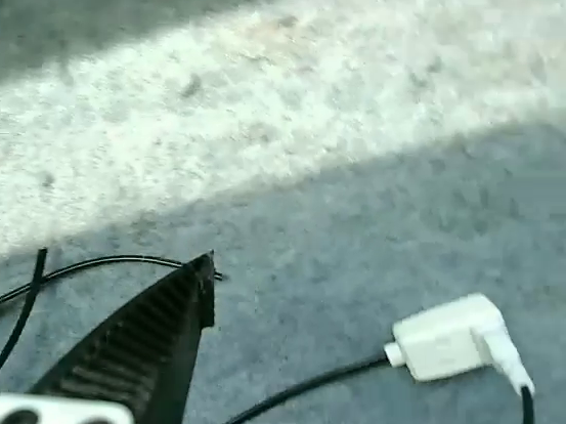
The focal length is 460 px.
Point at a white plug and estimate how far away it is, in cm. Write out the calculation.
Pixel: (455, 337)
Edge pixels: (458, 373), (467, 296)
Size in pixels = sqrt((467 - 458)**2 + (373 - 296)**2) = 78 px
Physical size ~ 3.7 cm
Distance = focal length * physical size / size in pixels = 460 * 3.7 / 78 = 21.8 cm
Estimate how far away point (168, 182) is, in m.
0.23
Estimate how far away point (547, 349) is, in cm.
23.6
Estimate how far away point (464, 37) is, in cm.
20.5
